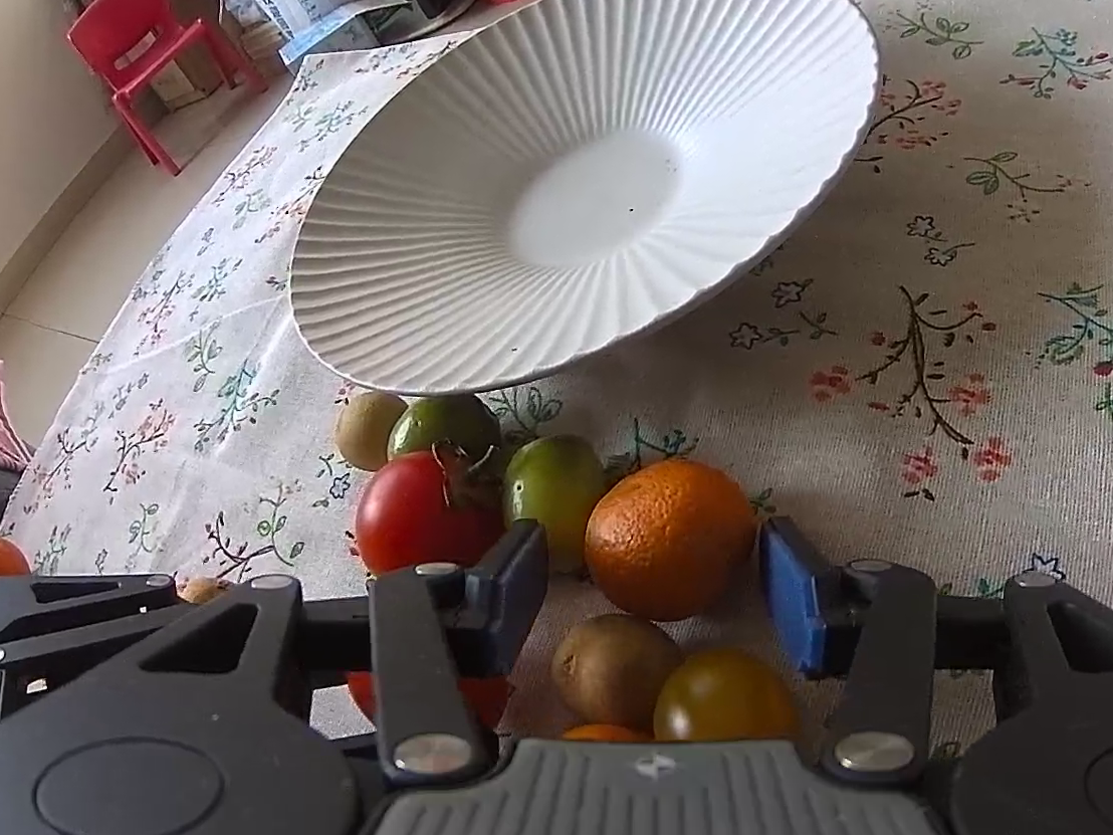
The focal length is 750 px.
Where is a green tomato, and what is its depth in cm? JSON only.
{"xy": [437, 420], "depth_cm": 20.2}
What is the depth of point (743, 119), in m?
0.238
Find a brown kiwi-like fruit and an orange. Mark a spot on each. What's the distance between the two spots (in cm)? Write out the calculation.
Brown kiwi-like fruit: pixel (610, 664), depth ≈ 14.3 cm
Orange: pixel (671, 533), depth ≈ 14.8 cm
Offset in the image plane ≈ 3.0 cm
Depth offset = 14.8 - 14.3 = 0.5 cm
Straight-line distance = √(offset in the image plane² + depth offset²) = √(3.0² + 0.5²) = 3.0 cm
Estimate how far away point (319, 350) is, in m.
0.210
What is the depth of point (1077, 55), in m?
0.230
